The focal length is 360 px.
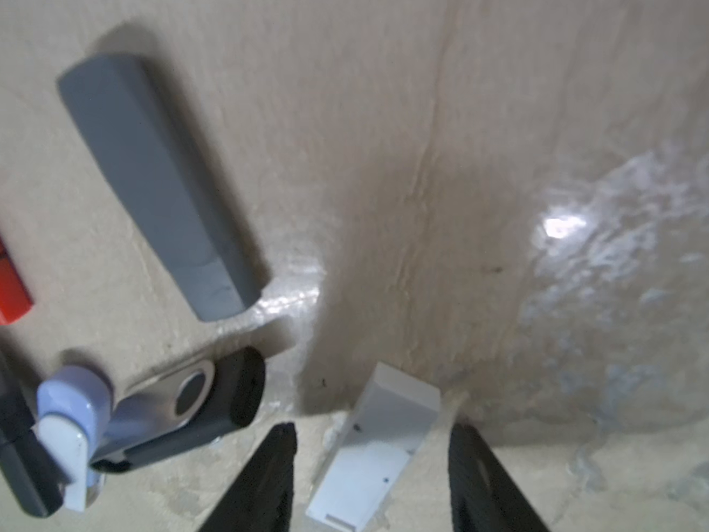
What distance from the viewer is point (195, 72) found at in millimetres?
73

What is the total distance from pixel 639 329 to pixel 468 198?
4.8 cm

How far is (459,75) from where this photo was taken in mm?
64

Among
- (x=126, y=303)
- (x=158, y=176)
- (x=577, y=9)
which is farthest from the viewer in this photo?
(x=126, y=303)

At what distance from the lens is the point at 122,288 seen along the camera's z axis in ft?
0.333

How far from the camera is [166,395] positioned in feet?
0.341

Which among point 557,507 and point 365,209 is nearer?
point 365,209

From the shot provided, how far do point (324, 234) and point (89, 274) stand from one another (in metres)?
0.068

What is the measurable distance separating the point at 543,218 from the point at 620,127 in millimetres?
20

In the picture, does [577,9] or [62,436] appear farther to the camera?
[62,436]

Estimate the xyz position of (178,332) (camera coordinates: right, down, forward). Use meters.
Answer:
(-0.048, 0.017, 0.105)

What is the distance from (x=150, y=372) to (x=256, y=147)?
0.250 ft

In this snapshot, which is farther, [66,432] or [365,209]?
[66,432]

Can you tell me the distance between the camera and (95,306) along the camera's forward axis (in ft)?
0.349

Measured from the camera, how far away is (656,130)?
61 mm

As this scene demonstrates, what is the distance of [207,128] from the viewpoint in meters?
0.078

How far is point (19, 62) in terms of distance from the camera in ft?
0.259

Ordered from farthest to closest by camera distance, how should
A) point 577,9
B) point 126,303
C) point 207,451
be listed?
point 207,451, point 126,303, point 577,9

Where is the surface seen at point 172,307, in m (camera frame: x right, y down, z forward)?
(-0.049, 0.010, 0.101)

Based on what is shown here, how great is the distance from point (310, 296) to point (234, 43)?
0.053 meters

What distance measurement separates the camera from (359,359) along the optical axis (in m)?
0.096

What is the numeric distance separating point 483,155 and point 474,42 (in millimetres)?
19

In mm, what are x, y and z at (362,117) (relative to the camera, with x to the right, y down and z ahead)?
(2, -27, 70)
